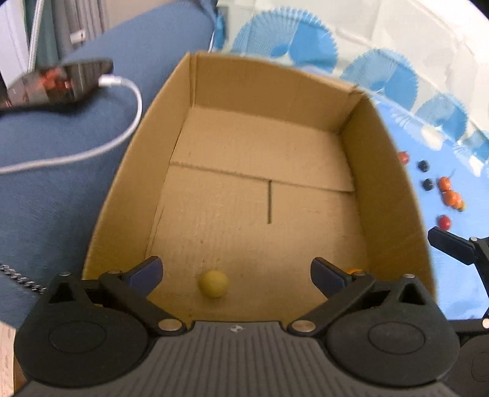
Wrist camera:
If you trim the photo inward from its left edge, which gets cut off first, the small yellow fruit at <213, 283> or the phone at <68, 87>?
the phone
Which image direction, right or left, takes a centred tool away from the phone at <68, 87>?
right
